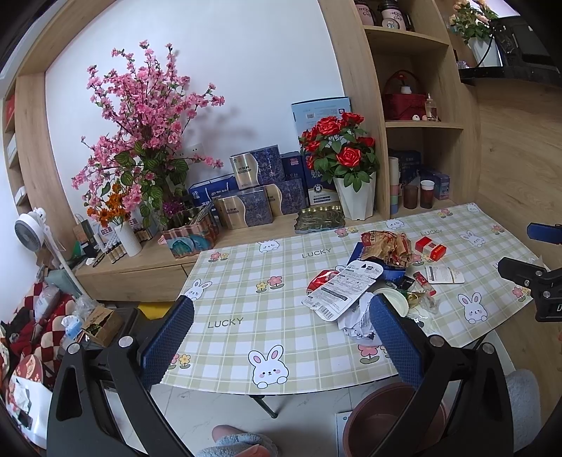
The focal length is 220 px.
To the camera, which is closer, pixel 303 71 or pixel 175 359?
pixel 175 359

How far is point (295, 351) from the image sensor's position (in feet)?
1.274

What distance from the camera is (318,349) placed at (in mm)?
381

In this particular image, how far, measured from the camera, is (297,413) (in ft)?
1.992

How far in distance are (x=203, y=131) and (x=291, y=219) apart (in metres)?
0.649

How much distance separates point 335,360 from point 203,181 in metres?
1.061

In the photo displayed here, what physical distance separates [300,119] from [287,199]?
1.255ft

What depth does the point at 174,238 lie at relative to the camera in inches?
33.28

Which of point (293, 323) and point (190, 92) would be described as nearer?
point (293, 323)

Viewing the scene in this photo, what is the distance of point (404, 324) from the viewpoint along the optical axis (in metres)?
0.078

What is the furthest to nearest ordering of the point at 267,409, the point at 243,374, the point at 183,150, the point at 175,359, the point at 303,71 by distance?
the point at 183,150
the point at 303,71
the point at 267,409
the point at 175,359
the point at 243,374

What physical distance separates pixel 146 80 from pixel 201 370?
109.8cm

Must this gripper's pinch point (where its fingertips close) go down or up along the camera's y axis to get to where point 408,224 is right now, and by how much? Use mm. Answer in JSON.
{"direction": "up", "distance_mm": 67}

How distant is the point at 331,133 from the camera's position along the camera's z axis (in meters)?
0.621

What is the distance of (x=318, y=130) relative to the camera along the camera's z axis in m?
0.711

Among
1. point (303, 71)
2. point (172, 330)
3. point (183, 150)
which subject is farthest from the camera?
point (183, 150)

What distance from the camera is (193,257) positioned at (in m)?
0.877

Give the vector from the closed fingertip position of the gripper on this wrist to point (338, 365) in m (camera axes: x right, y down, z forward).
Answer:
(0.110, 0.211, 0.208)

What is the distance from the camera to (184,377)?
1.173ft

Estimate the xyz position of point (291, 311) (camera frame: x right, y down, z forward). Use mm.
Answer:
(27, 183, 483)

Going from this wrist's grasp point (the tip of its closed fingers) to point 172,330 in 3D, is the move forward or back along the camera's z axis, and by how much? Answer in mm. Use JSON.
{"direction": "back", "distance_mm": 48}

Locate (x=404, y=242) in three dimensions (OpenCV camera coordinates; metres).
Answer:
(0.281, 0.020, 0.427)

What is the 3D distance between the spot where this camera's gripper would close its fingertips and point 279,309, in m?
0.398

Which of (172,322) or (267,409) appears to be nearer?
(172,322)

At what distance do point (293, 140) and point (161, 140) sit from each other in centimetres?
62.9

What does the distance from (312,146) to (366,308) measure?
554 mm

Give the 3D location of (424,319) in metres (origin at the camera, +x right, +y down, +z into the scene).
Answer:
(0.311, 0.183, 0.361)
